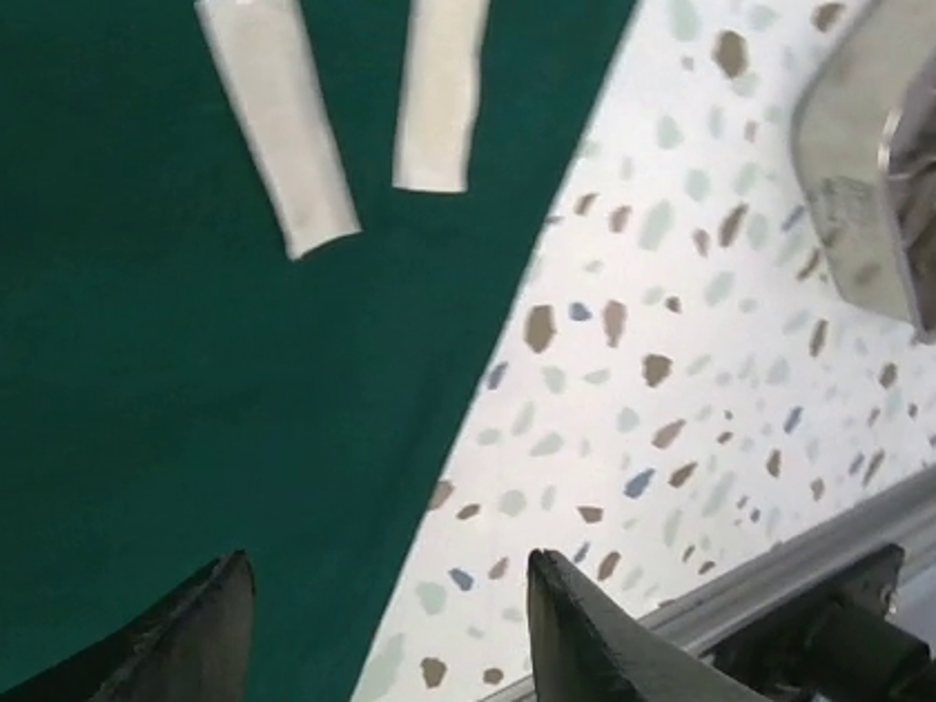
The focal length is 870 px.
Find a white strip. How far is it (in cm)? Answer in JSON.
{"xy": [255, 30], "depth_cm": 21.6}
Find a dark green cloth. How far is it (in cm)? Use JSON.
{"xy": [32, 375], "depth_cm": 21.7}
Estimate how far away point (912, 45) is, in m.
0.344
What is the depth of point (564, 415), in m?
0.351
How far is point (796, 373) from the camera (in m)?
0.450
